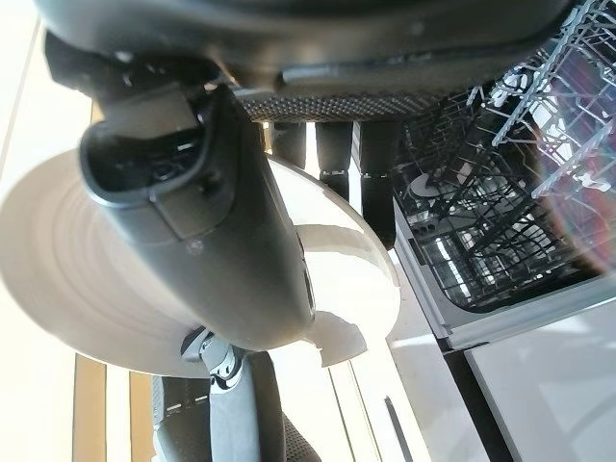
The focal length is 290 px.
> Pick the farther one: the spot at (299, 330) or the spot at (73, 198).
spot at (73, 198)
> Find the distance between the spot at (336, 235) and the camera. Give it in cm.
13.5
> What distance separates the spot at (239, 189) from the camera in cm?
6.0
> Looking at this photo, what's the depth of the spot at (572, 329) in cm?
29.4
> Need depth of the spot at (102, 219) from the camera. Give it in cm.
13.9
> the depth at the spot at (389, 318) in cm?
14.4
